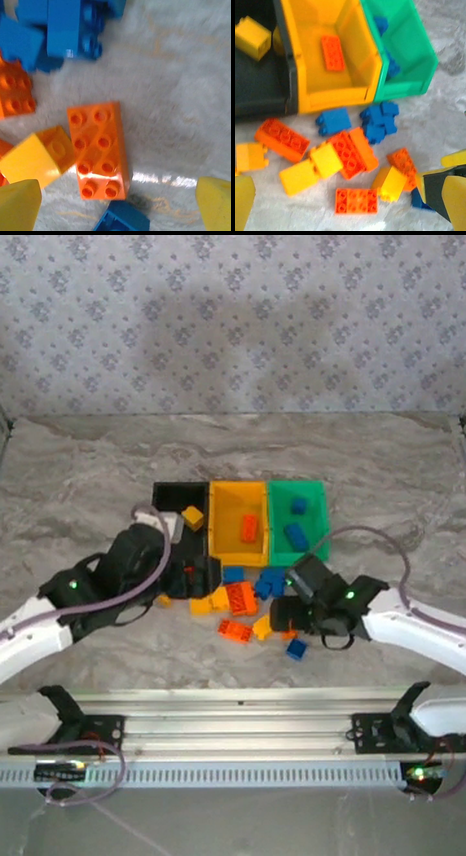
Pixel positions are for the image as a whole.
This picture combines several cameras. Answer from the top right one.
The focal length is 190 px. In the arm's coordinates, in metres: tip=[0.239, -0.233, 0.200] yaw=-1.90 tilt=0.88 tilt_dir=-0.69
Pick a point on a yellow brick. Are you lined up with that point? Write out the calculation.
Yellow brick: at (391, 183)
Where the gripper would land if it went straight down: (298, 186)
Offset right in the image ≈ 0.133 m
Offset up in the image ≈ 0.004 m
Image right, in the arm's axes = (cos(yaw), sin(yaw)) = (cos(-1.90), sin(-1.90)) = (-0.323, -0.946)
Image up, in the arm's axes = (-sin(yaw), cos(yaw)) = (0.946, -0.323)
Move = offset right * image right + offset up * image up = 0.133 * (-0.323, -0.946) + 0.004 * (0.946, -0.323) = (-0.039, -0.127) m
Target = tip + move = (0.239, -0.233) + (-0.039, -0.127) = (0.200, -0.360) m
Length of the move = sqrt((-0.039)^2 + (-0.127)^2) = 0.133 m
Lined up (within 0.02 m)? 0.133 >= 0.02, so no
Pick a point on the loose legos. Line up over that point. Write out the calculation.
Loose legos: at (348, 159)
Where the gripper would land if it went straight down: (298, 186)
Offset right in the image ≈ 0.070 m
Offset up in the image ≈ 0.038 m
Image right, in the arm's axes = (cos(yaw), sin(yaw)) = (cos(-1.90), sin(-1.90)) = (-0.323, -0.946)
Image up, in the arm's axes = (-sin(yaw), cos(yaw)) = (0.946, -0.323)
Move = offset right * image right + offset up * image up = 0.070 * (-0.323, -0.946) + 0.038 * (0.946, -0.323) = (0.013, -0.078) m
Target = tip + move = (0.239, -0.233) + (0.013, -0.078) = (0.252, -0.311) m
Length of the move = sqrt(0.013^2 + (-0.078)^2) = 0.079 m
Lined up to begin with (within 0.02 m)? 0.079 >= 0.02, so no
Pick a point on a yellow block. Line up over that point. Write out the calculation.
Yellow block: at (251, 37)
Where the gripper would land if it went straight down: (298, 186)
Offset right in the image ≈ -0.081 m
Offset up in the image ≈ 0.189 m
Image right, in the arm's axes = (cos(yaw), sin(yaw)) = (cos(-1.90), sin(-1.90)) = (-0.323, -0.946)
Image up, in the arm's axes = (-sin(yaw), cos(yaw)) = (0.946, -0.323)
Move = offset right * image right + offset up * image up = -0.081 * (-0.323, -0.946) + 0.189 * (0.946, -0.323) = (0.205, 0.016) m
Target = tip + move = (0.239, -0.233) + (0.205, 0.016) = (0.444, -0.217) m
Length of the move = sqrt(0.205^2 + 0.016^2) = 0.206 m
Lined up to begin with (within 0.02 m)? 0.206 >= 0.02, so no
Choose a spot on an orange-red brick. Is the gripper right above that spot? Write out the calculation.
Orange-red brick: at (356, 200)
Where the gripper would land if it went straight down: (298, 186)
Offset right in the image ≈ 0.082 m
Offset up in the image ≈ -0.018 m
Image right, in the arm's axes = (cos(yaw), sin(yaw)) = (cos(-1.90), sin(-1.90)) = (-0.323, -0.946)
Image up, in the arm's axes = (-sin(yaw), cos(yaw)) = (0.946, -0.323)
Move = offset right * image right + offset up * image up = 0.082 * (-0.323, -0.946) + (-0.018) * (0.946, -0.323) = (-0.044, -0.072) m
Target = tip + move = (0.239, -0.233) + (-0.044, -0.072) = (0.195, -0.305) m
Length of the move = sqrt((-0.044)^2 + (-0.072)^2) = 0.084 m
Lined up (within 0.02 m)? 0.084 >= 0.02, so no
